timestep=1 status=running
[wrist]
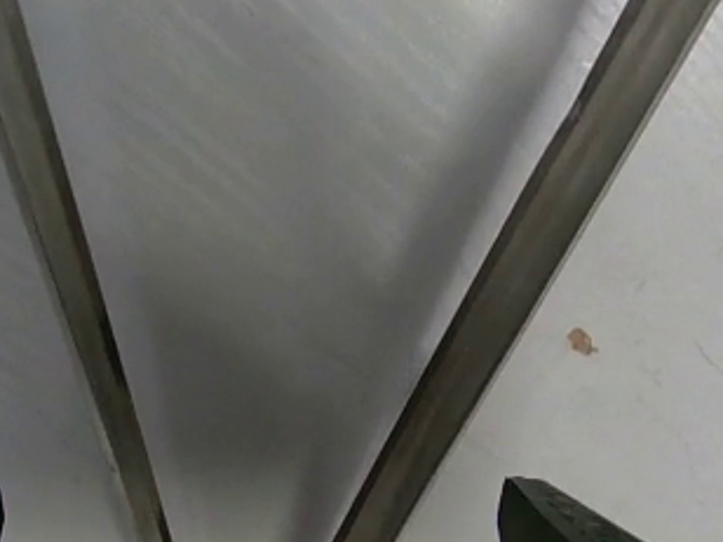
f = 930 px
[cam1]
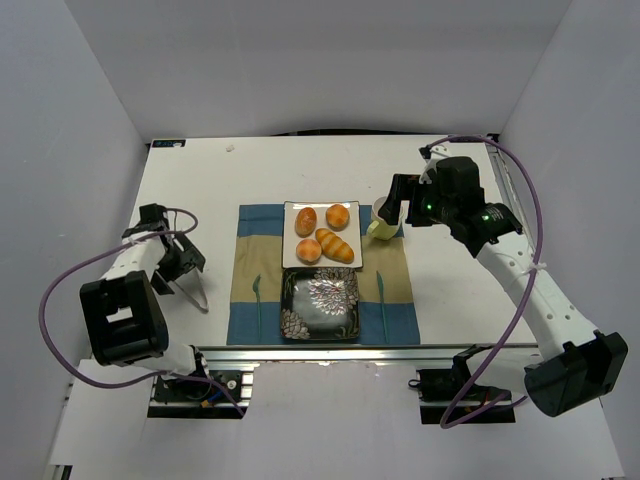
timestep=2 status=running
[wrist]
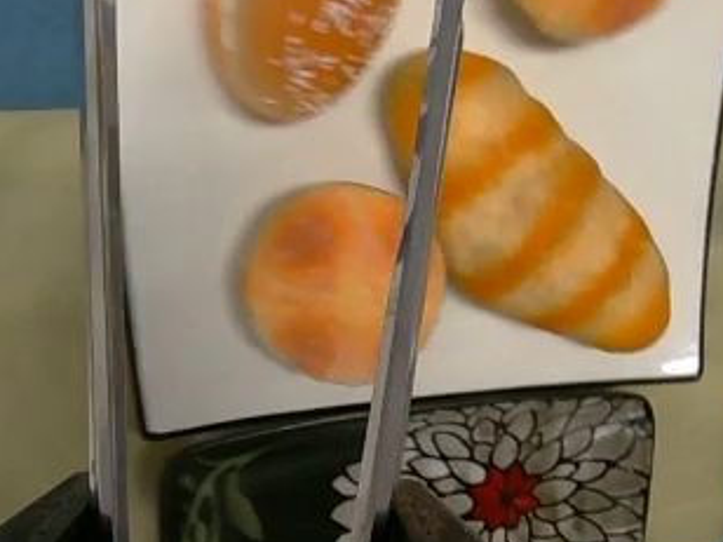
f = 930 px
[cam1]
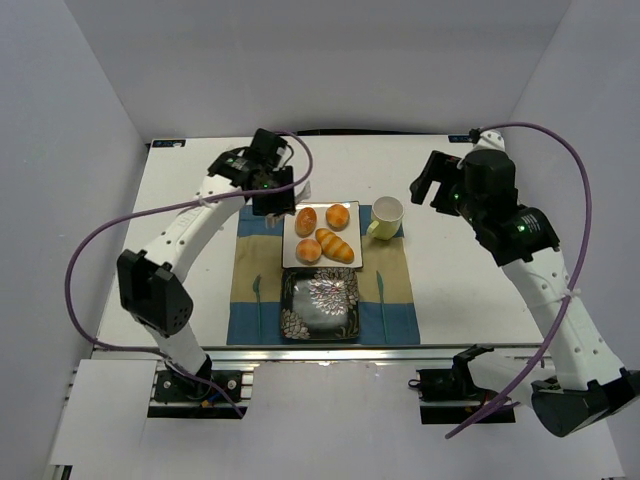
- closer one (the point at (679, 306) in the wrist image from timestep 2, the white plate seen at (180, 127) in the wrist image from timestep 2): the white plate seen at (180, 127) in the wrist image from timestep 2
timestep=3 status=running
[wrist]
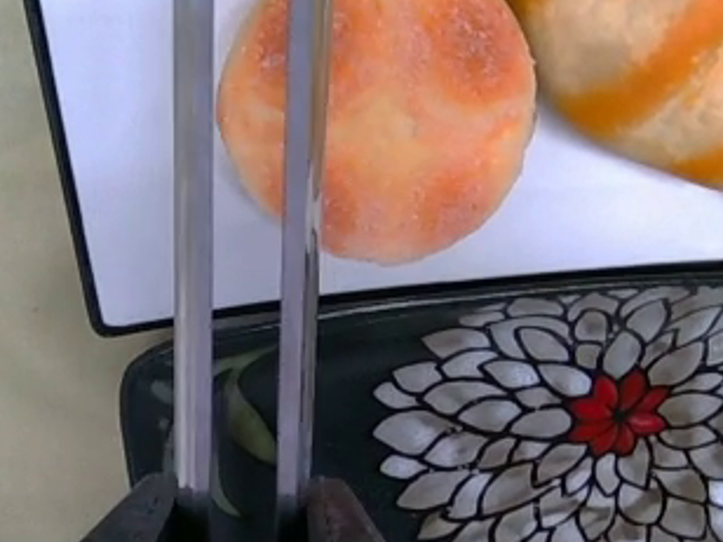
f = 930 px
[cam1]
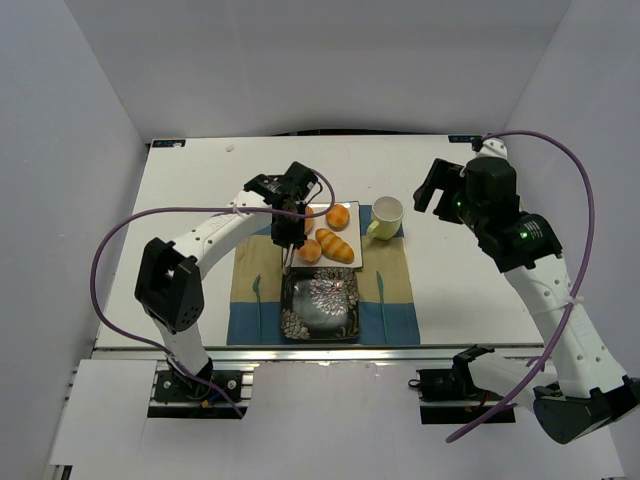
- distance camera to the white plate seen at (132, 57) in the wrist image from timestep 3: 0.207 m
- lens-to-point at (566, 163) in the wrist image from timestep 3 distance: 0.232 m
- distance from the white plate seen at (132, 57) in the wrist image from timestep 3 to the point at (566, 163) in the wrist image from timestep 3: 0.105 m
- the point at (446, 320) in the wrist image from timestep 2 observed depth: 0.336 m
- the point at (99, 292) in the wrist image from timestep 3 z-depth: 0.221 m
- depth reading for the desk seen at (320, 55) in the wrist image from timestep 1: 0.142 m
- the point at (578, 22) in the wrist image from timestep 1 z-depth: 0.145 m
